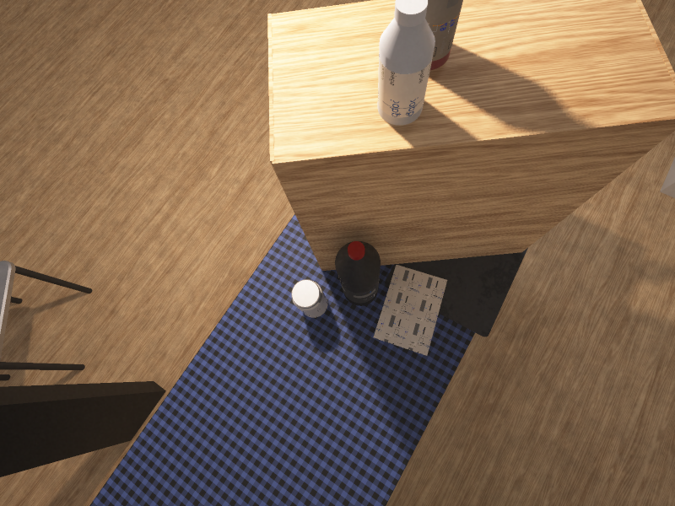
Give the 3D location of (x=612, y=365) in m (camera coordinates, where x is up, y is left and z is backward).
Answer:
(-0.485, -1.184, -1.572)

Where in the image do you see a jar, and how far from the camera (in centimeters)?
(309, 298), 79.0 centimeters

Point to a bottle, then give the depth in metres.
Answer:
(405,63), 0.372 metres

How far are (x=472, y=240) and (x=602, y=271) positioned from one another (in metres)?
1.299

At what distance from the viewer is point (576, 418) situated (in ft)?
4.991

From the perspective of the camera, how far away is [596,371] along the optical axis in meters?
1.570

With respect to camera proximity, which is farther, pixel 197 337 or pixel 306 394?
pixel 197 337

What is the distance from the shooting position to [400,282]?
0.911 m

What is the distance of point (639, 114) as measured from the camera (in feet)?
1.444

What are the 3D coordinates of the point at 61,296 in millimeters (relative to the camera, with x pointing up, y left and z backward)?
(-226, 1434, -1894)

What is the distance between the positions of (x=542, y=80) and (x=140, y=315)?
192.0cm

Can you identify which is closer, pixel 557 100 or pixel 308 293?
pixel 557 100

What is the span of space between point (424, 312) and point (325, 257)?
277mm

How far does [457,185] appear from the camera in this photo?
0.556m

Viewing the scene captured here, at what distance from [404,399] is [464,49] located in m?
0.700

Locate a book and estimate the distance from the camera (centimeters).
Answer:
(411, 309), 88.7 centimeters

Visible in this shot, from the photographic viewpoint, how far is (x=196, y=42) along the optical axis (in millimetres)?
2373

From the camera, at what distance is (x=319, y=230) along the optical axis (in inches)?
26.99

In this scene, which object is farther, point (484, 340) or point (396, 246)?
point (484, 340)

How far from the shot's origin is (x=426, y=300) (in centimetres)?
89.1
